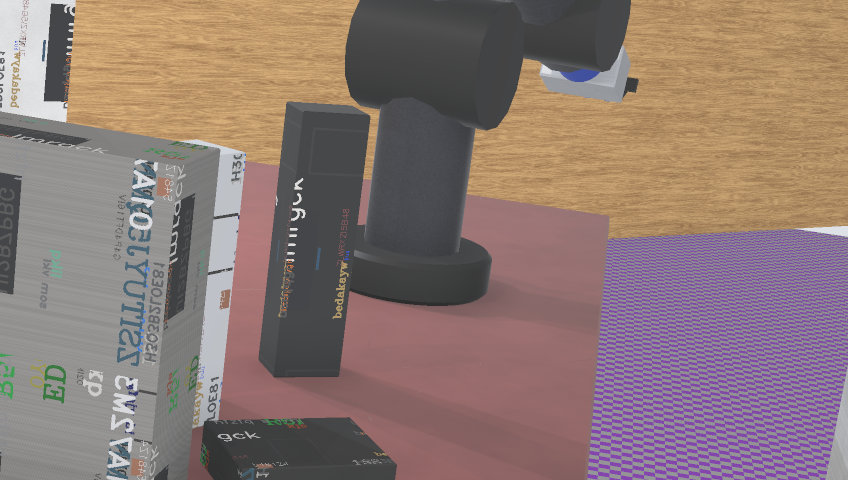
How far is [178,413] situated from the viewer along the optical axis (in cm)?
87.7

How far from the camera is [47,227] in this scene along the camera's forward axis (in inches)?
32.72

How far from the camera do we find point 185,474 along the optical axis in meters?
0.908

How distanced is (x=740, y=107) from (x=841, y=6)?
0.518 meters

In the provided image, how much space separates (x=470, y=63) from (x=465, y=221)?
40.0cm

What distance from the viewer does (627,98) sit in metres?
4.763

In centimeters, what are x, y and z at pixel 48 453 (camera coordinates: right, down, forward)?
(-19.6, 11.2, 85.6)

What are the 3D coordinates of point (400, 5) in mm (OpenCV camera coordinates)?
(-19, -189, 1317)

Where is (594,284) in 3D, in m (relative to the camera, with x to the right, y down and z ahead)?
(0.154, 0.040, 1.476)

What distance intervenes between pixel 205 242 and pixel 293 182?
0.212 metres

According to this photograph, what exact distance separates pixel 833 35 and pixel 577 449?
4.452 metres

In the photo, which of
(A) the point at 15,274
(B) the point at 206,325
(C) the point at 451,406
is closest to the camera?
(A) the point at 15,274

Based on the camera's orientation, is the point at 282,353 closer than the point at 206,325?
No

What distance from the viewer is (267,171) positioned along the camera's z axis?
1.785 metres

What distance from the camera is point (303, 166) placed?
107.4cm

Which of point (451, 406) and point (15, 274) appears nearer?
point (15, 274)

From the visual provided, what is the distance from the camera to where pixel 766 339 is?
3.978 metres

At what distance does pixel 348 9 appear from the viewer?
4.089 metres

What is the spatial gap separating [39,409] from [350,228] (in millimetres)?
304

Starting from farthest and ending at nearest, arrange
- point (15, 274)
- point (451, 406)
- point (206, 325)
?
point (451, 406)
point (206, 325)
point (15, 274)

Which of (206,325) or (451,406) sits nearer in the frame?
(206,325)

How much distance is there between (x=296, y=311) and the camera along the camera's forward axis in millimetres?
1099

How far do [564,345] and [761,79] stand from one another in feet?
13.068
